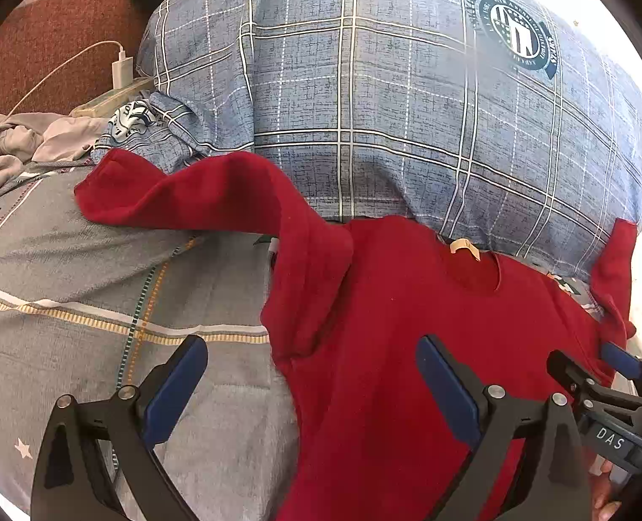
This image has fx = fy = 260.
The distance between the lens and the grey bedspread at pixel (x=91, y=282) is 5.8 inches.
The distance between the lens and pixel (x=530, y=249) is 12.1 inches.
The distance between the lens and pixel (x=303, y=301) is 6.6 inches.
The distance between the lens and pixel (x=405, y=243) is 10.3 inches.
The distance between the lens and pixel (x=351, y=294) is 8.2 inches.
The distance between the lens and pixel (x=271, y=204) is 6.9 inches.
